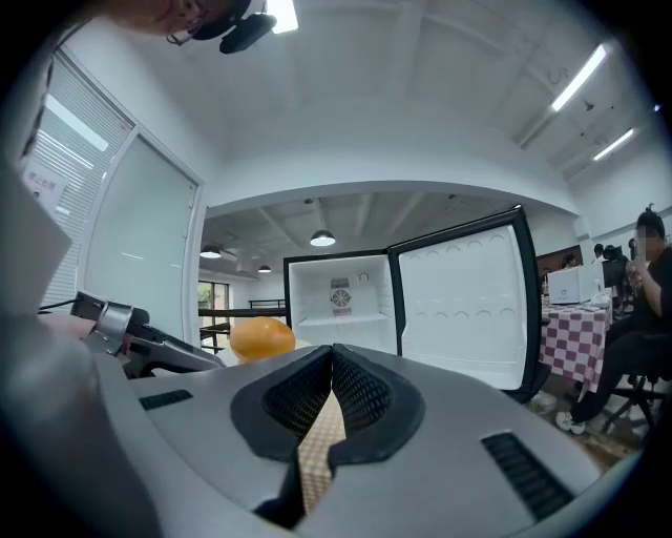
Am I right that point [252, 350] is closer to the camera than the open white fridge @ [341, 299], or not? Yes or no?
yes
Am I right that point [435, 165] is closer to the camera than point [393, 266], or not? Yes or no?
no
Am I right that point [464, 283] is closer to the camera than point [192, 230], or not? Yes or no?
yes
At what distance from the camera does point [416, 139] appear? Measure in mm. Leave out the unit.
1585
